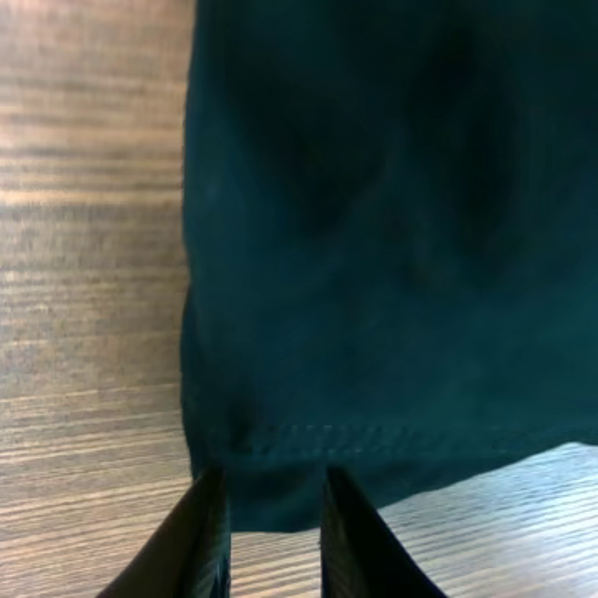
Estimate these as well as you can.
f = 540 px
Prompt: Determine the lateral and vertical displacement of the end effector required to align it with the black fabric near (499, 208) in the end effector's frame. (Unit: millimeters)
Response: 55 to the right; 34 up

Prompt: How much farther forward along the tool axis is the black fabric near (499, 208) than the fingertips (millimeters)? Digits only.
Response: 60

